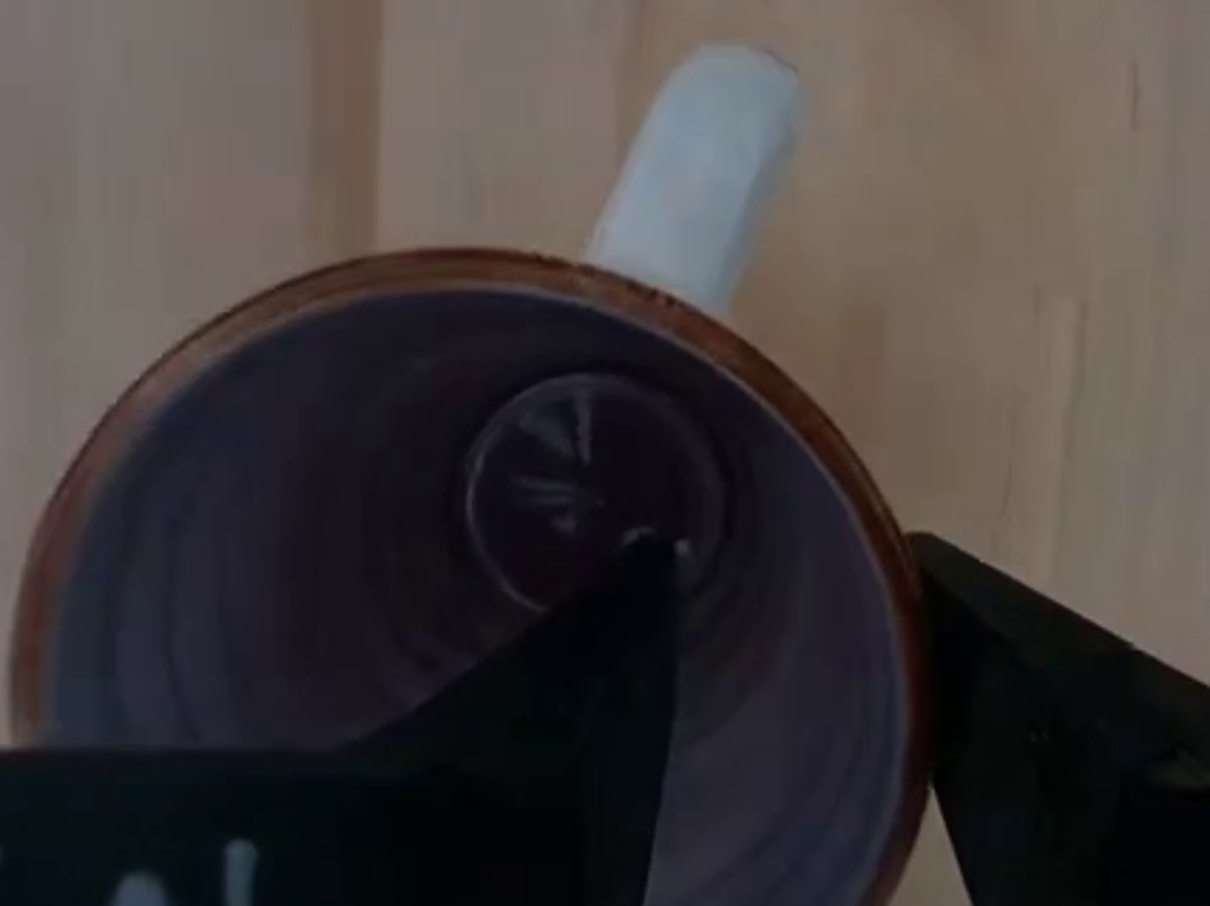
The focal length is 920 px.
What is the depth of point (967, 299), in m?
0.183
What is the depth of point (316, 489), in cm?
10.7
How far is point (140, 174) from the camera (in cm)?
17.8
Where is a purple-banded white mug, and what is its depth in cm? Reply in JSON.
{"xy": [467, 614], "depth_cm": 13.1}
